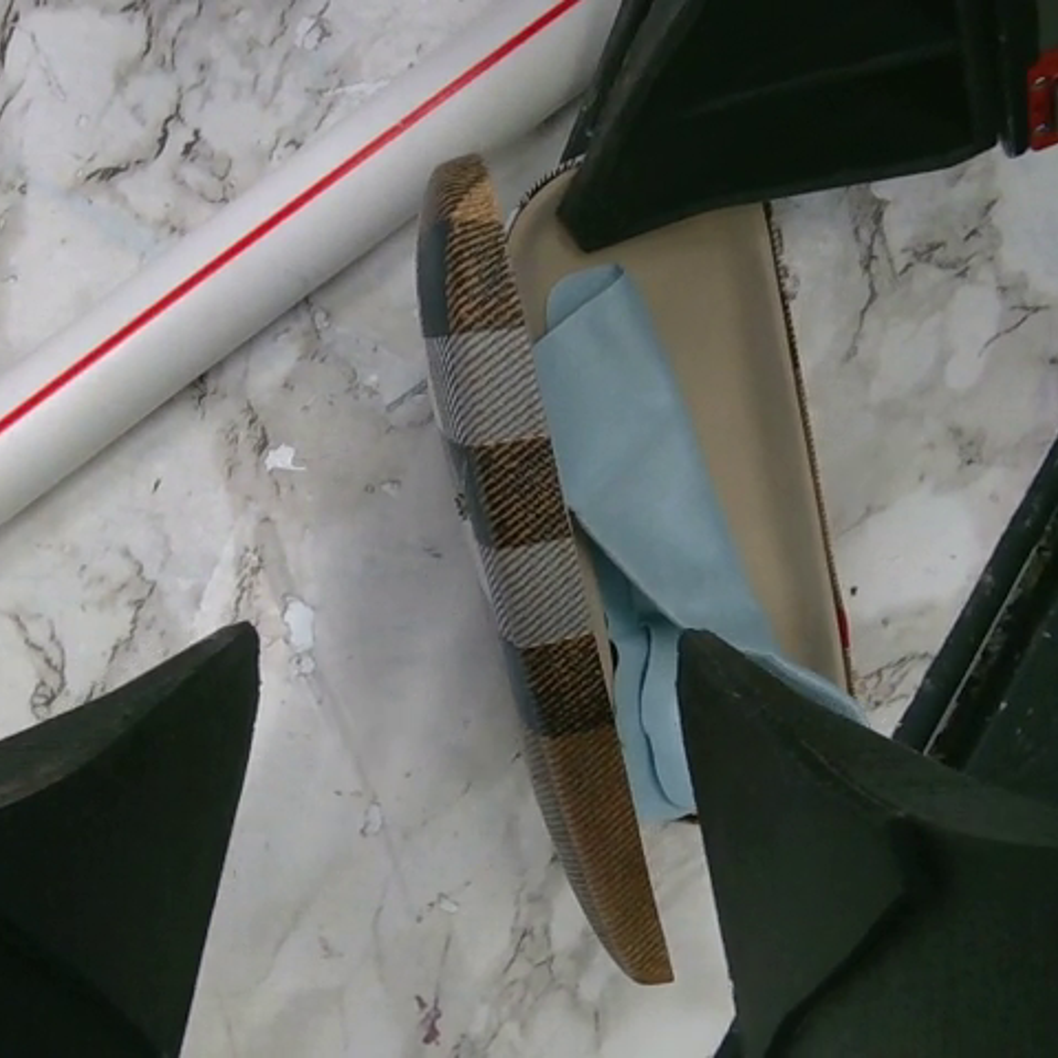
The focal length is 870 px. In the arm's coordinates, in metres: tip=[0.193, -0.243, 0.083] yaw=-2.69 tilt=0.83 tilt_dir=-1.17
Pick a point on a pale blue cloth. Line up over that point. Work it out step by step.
Pale blue cloth: at (633, 472)
Spot straight below the gripper: (463, 600)
Error right in the picture ≈ 0.038 m
Error up in the picture ≈ 0.032 m
Picture right, in the arm's axes = (cos(yaw), sin(yaw)) = (cos(-2.69), sin(-2.69)) = (-0.900, -0.436)
Picture up, in the arm's axes = (-sin(yaw), cos(yaw)) = (0.436, -0.900)
Move = error right × picture right + error up × picture up = 0.038 × (-0.900, -0.436) + 0.032 × (0.436, -0.900) = (-0.020, -0.045) m
Target = tip + move = (0.193, -0.243) + (-0.020, -0.045) = (0.173, -0.288) m
Distance to move = √((-0.020)² + (-0.045)²) = 0.049 m
Lined up before the move (within 0.02 m)? 0.049 ≥ 0.02, so no
